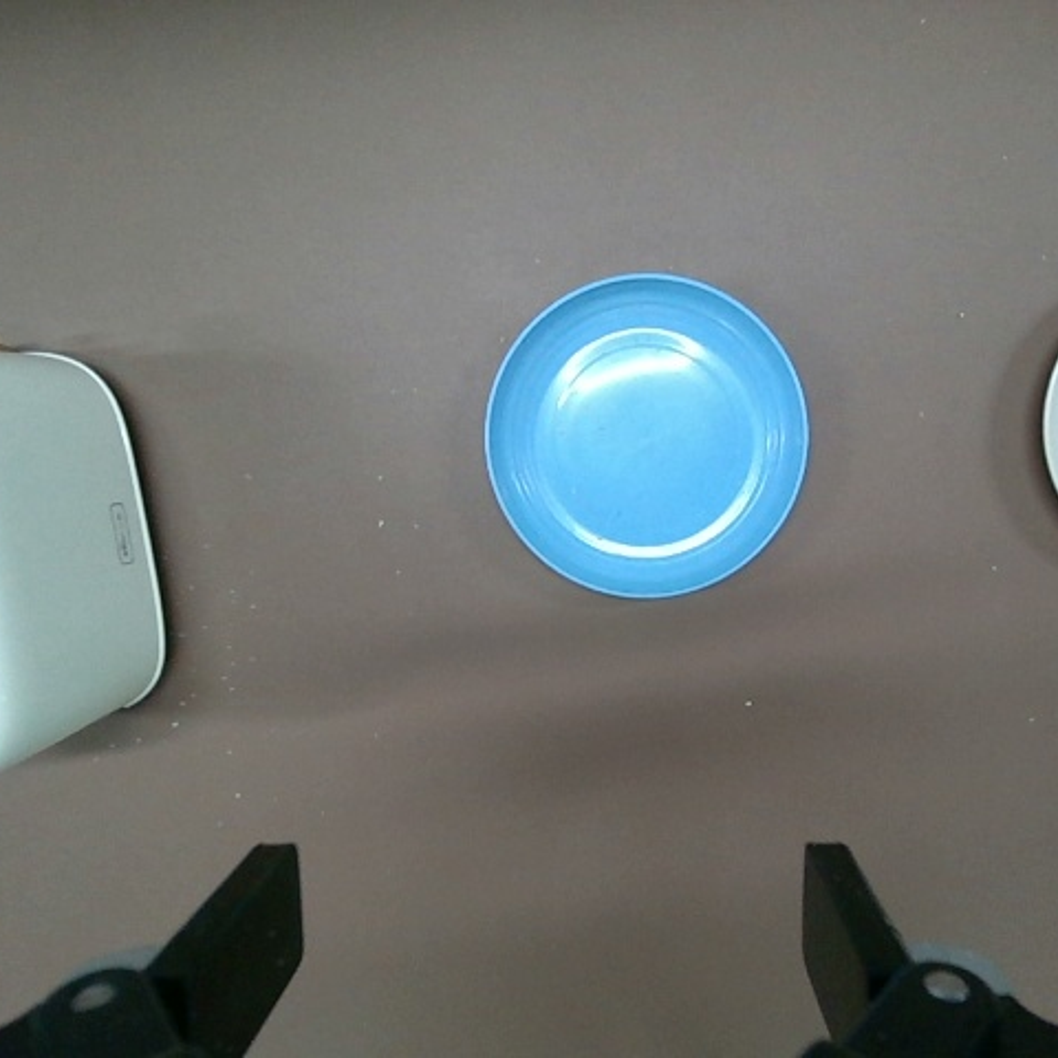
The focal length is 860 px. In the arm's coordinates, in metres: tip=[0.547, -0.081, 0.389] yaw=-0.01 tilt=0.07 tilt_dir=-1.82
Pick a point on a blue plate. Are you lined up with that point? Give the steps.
Blue plate: pixel (649, 417)
Spot straight below the gripper: (604, 538)
Offset right in the image ≈ 0.029 m
Offset up in the image ≈ 0.077 m
Image right, in the arm's axes = (cos(yaw), sin(yaw)) = (cos(-0.01), sin(-0.01)) = (1.000, -0.010)
Image up, in the arm's axes = (-sin(yaw), cos(yaw)) = (0.010, 1.000)
Move = offset right * image right + offset up * image up = 0.029 * (1.000, -0.010) + 0.077 * (0.010, 1.000) = (0.030, 0.077) m
Target = tip + move = (0.547, -0.081) + (0.030, 0.077) = (0.577, -0.004) m
Length of the move = sqrt(0.030^2 + 0.077^2) = 0.083 m
Lined up (within 0.02 m)? 0.083 >= 0.02, so no
